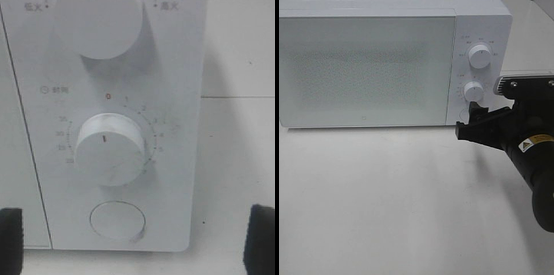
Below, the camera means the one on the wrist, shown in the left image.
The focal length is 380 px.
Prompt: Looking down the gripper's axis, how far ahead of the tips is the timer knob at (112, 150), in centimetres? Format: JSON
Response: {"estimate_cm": 7.8}

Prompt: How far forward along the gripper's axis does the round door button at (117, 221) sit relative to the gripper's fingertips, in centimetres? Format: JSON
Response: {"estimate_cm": 10.9}

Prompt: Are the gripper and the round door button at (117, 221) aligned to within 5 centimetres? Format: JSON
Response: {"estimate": false}

